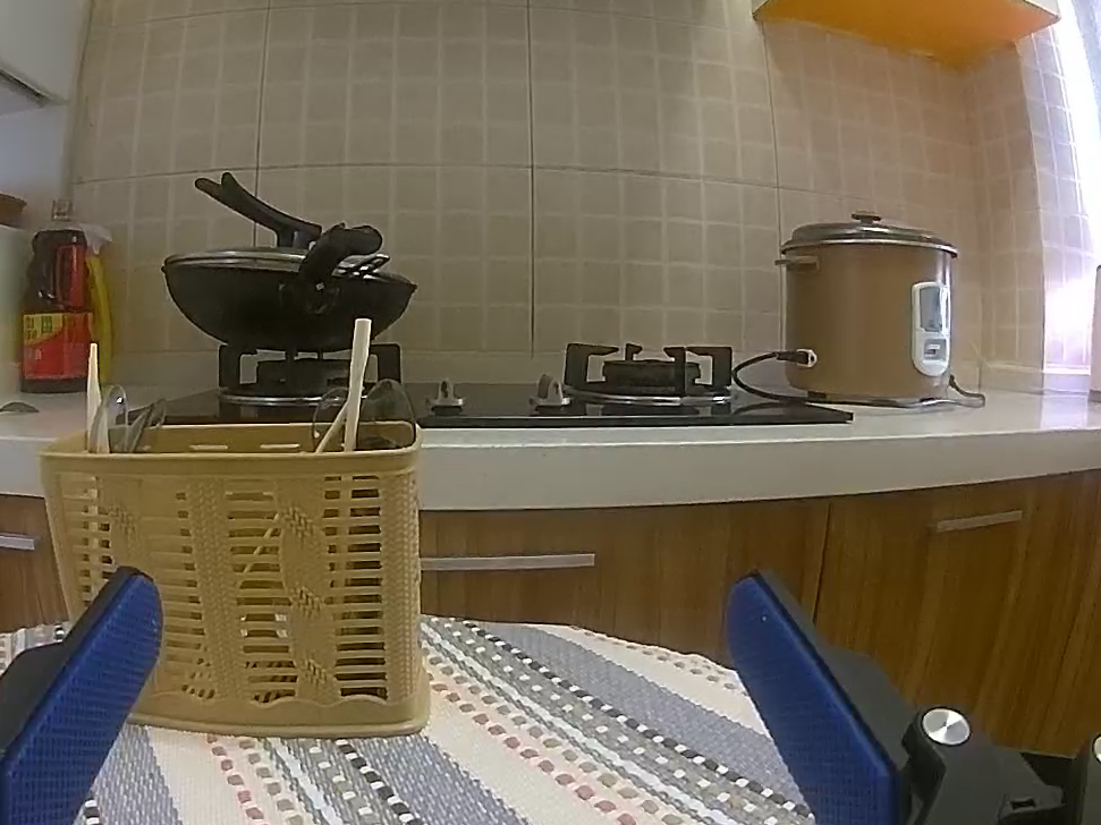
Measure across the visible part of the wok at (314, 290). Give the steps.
Actual size ≈ 22.7 cm
Endpoints: (207, 250), (395, 320)
Apparent size = √((395 − 207)² + (320 − 250)²) = 201 px
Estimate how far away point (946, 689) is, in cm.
57.8
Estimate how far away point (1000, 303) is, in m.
1.065
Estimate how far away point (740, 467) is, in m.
0.526
